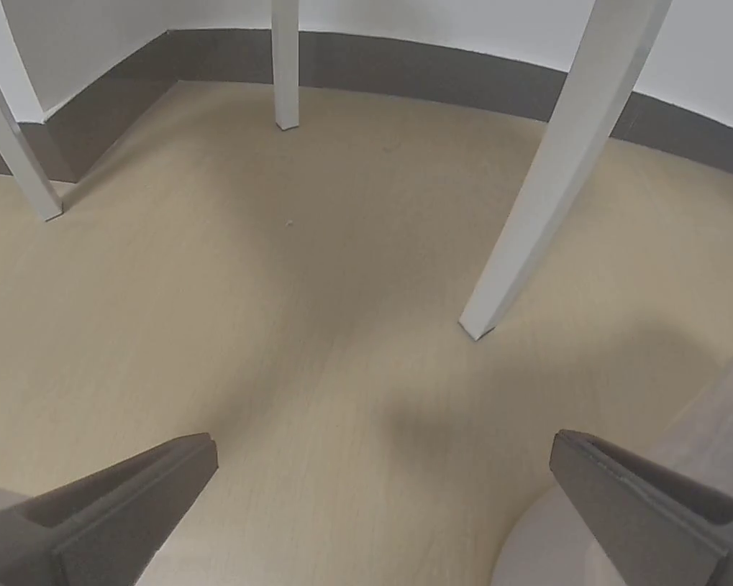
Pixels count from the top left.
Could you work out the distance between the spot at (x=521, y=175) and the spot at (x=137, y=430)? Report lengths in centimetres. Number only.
50.2
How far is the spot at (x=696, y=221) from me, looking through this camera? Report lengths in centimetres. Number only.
43.3
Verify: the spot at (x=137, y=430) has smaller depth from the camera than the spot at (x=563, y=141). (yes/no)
No.
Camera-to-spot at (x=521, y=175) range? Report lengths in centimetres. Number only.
45.3
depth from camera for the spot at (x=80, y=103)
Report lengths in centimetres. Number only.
36.3
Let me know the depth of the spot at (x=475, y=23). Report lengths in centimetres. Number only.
43.7
